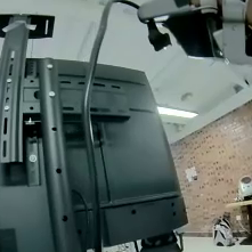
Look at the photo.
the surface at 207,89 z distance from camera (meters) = 3.4
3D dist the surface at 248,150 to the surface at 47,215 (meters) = 3.8
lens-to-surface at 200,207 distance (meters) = 3.7
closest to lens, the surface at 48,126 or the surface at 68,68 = surface at 48,126
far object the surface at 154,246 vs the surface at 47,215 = surface at 154,246
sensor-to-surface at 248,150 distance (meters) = 3.1
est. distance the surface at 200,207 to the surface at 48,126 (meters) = 4.3
